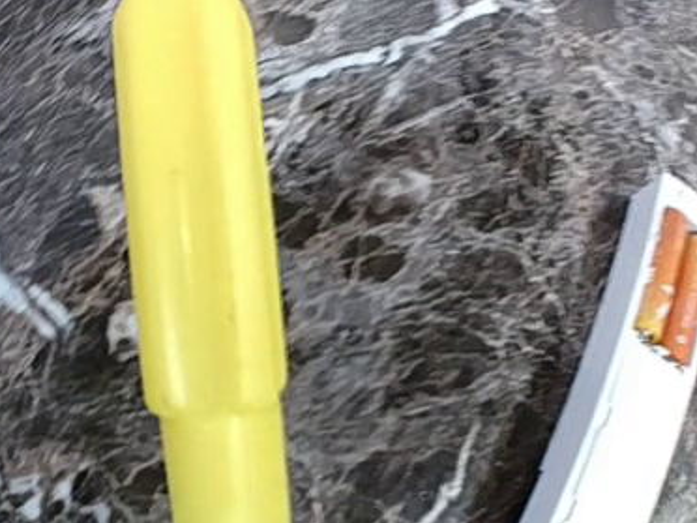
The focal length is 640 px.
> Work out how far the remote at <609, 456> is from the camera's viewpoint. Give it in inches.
6.1 in
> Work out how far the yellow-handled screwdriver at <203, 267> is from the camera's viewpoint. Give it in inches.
2.8 in
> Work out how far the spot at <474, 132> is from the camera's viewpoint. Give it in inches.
8.1 in
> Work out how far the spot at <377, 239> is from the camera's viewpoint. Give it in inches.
7.3 in
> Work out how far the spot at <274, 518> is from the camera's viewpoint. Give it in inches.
2.9 in
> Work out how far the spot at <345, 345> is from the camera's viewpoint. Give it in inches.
6.8 in
